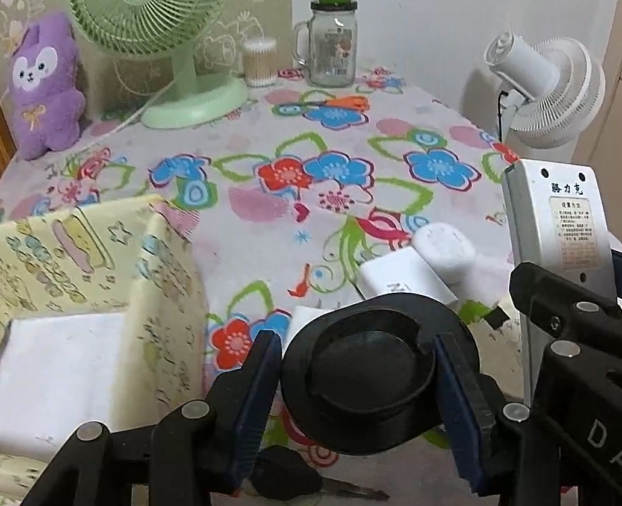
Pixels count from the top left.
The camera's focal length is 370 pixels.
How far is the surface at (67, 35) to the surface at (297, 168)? ~0.447 meters
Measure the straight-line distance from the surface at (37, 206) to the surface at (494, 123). ~1.054 meters
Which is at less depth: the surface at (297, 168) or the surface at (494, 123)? the surface at (297, 168)
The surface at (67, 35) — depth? ~0.408 meters
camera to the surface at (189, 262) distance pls ~0.216 meters
